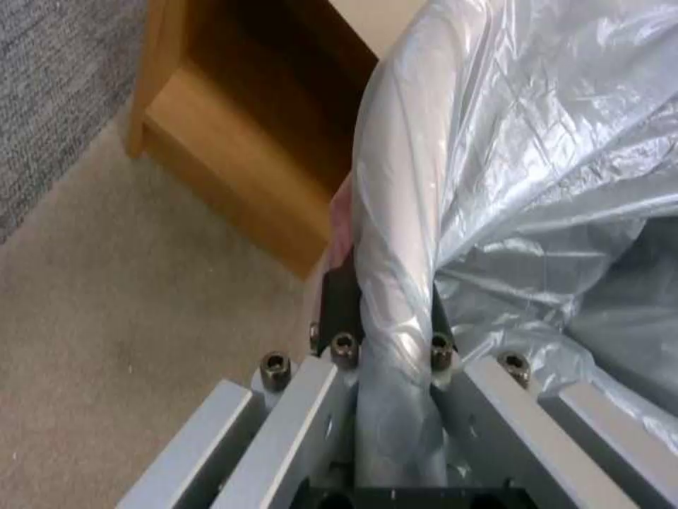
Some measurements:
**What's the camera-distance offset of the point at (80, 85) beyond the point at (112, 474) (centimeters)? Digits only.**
8.6

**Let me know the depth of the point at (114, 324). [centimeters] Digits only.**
35.3

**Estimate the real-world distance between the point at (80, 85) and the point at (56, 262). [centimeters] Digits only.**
17.0

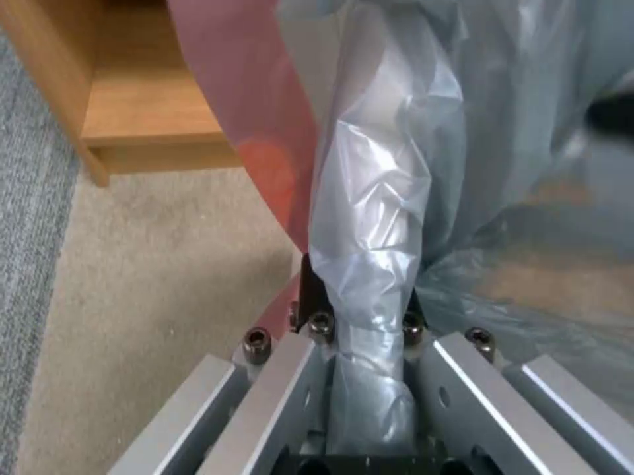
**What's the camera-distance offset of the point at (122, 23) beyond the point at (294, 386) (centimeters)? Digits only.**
37.8

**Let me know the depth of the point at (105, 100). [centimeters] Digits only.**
40.0

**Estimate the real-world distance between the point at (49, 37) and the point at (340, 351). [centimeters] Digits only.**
41.1

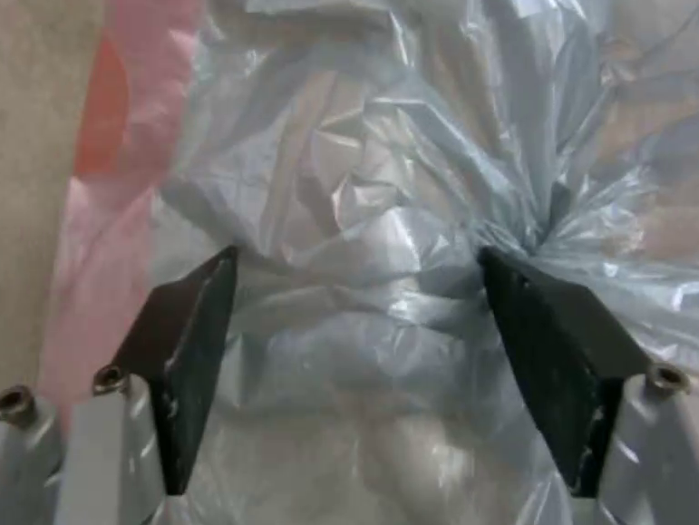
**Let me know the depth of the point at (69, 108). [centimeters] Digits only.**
36.3

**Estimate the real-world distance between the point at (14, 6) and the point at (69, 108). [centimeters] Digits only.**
9.0

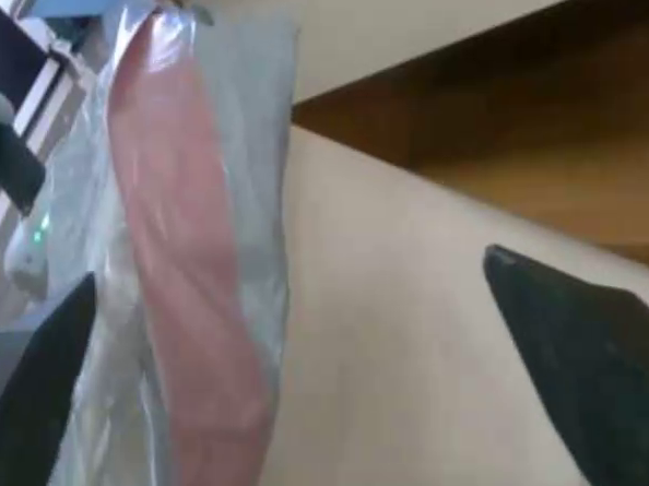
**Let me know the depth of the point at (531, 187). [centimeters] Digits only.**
58.8

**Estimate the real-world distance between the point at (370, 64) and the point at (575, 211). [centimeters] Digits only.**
22.6

